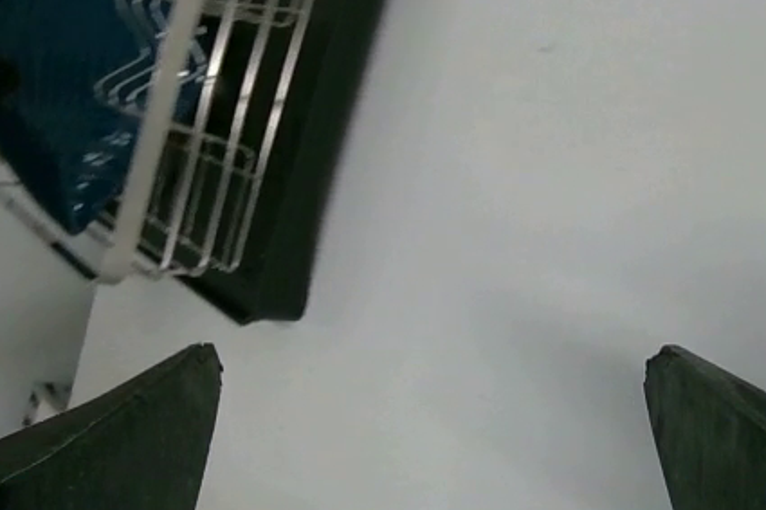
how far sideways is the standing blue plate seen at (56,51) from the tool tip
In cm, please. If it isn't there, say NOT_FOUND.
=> left: 24.5
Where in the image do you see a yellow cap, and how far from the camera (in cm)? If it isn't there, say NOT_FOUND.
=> NOT_FOUND
